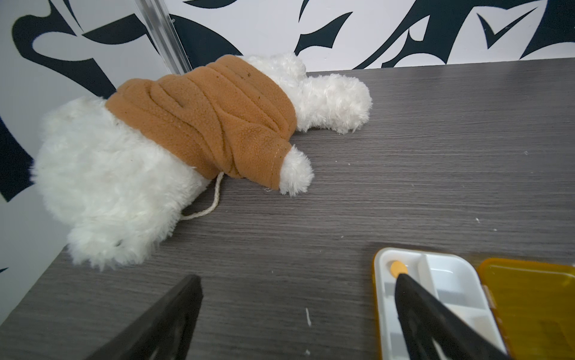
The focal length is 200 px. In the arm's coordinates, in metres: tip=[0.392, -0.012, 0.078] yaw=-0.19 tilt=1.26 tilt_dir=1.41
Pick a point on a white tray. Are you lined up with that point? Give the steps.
White tray: pixel (448, 276)
Where the gripper would land if lowered straight down: (300, 320)
Offset right in the image ≈ 0.103 m
Offset up in the image ≈ 0.019 m
Image right, in the arm's axes = (cos(yaw), sin(yaw)) = (cos(-0.19), sin(-0.19)) = (0.982, -0.189)
Image up, in the arm's axes = (-sin(yaw), cos(yaw)) = (0.189, 0.982)
Move = offset right · image right + offset up · image up = 0.103 · (0.982, -0.189) + 0.019 · (0.189, 0.982) = (0.105, -0.001) m
Goal = tip + move = (0.392, -0.012) + (0.105, -0.001) = (0.497, -0.013) m
Length of the move = √(0.105² + (-0.001)²) = 0.105 m
Lined up (within 0.02 m)? 0.105 ≥ 0.02, so no
